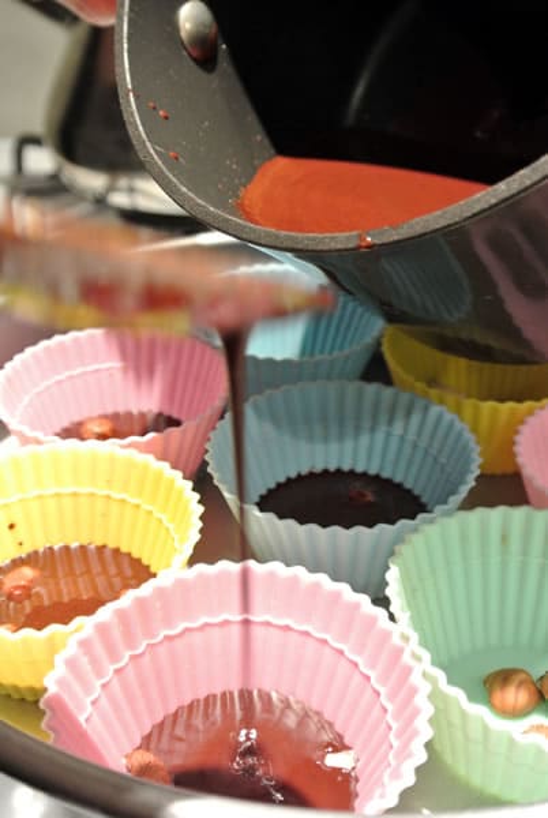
The estimate for the length of the silicone cupcake liner near [213, 660] is 71 millimeters.
To grasp the hazelnut near [511, 691], the gripper must open about 12 millimeters.
The width of the blue silicone cupcake liner near [345, 446] is 63 millimeters.
